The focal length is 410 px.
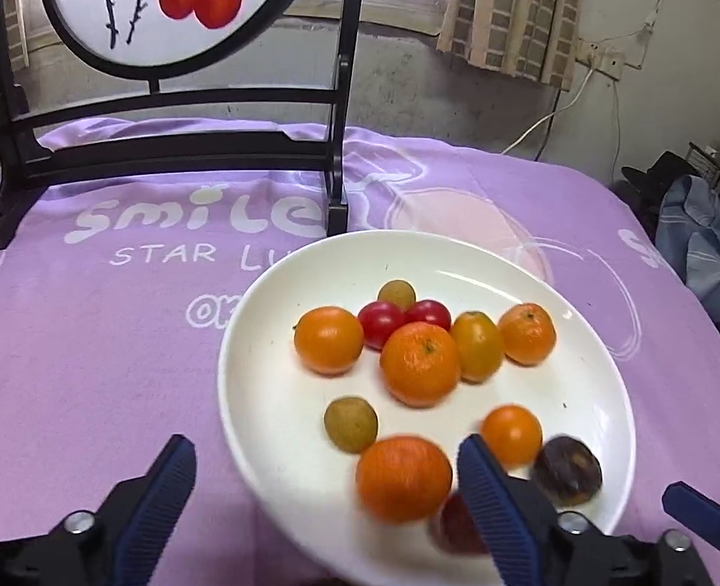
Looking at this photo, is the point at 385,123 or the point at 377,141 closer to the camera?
the point at 377,141

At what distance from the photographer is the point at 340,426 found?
190 millimetres

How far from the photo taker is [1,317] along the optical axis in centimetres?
21.7

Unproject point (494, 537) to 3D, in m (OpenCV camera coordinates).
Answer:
(0.034, 0.057, 0.080)

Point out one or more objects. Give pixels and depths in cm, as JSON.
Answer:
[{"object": "dark purple passion fruit", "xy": [567, 471], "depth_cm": 17.8}, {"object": "white plate", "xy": [266, 430], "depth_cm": 18.8}, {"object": "yellow-green fruit", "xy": [350, 425], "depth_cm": 18.9}, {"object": "purple cloth", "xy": [36, 365], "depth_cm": 19.8}]

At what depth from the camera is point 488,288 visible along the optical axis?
302 millimetres

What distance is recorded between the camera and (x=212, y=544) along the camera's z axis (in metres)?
0.153

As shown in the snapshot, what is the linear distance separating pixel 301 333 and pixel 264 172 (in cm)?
24.7

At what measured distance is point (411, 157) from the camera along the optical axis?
0.467m

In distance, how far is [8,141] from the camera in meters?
0.273

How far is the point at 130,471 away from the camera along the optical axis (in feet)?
0.555

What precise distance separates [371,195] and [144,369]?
0.905 ft

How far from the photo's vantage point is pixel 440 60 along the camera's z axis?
0.877m

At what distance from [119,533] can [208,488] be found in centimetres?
12.5

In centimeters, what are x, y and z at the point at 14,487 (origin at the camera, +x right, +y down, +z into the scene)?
(-18.8, 10.1, 14.0)

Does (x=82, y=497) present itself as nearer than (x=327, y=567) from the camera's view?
No

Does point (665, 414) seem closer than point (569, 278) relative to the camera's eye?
Yes

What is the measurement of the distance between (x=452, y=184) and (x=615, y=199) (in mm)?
302
